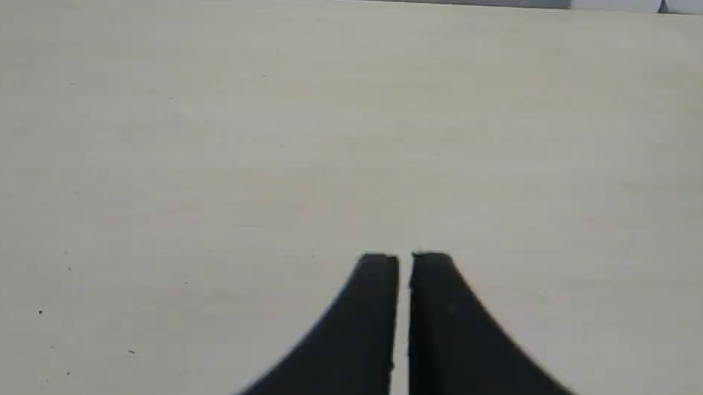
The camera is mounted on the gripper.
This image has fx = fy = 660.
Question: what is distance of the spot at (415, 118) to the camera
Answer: 49.6 cm

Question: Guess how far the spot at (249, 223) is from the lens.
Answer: 39.2 cm

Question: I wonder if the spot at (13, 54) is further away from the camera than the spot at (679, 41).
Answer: Nope

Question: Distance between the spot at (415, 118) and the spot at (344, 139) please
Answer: 6.3 cm

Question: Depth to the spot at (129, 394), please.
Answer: 30.0 cm

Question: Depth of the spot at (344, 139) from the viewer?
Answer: 46.8 cm

